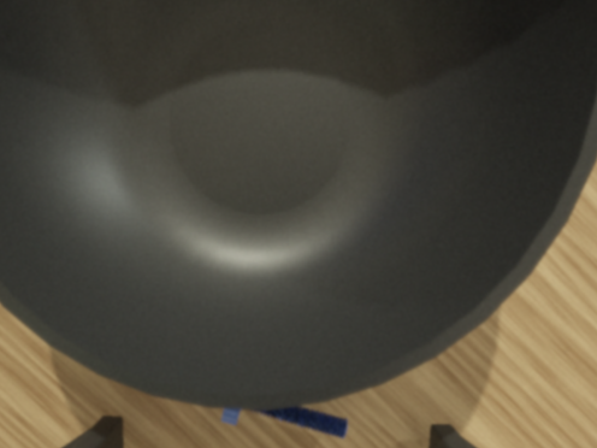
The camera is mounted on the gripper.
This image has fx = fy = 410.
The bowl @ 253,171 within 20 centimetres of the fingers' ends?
Yes.
